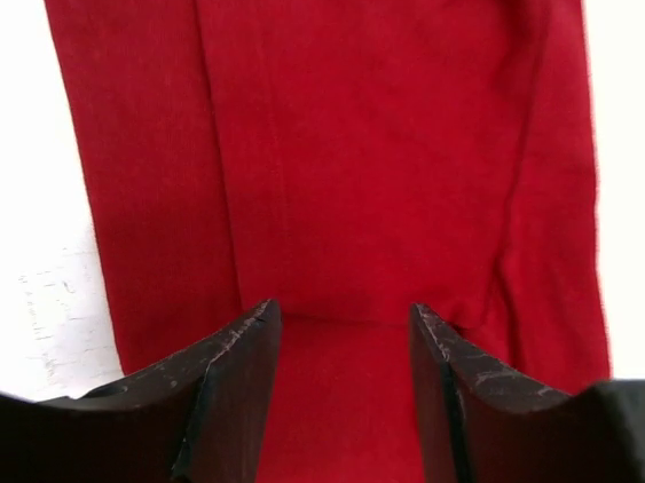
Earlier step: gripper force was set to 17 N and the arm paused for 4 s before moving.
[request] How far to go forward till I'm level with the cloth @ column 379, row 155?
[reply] 3.5in
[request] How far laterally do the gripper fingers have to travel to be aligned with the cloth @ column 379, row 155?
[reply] right: 0.6in
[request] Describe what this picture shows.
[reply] Two black gripper fingers are held over a piece of folded red fabric lying on a white surface.
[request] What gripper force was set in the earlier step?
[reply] 17 N
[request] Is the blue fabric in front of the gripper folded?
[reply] The fabric in front of the gripper is red, not blue, and it does look folded.
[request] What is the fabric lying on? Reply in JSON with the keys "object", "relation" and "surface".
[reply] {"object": "red fabric", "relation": "on", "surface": "white surface"}
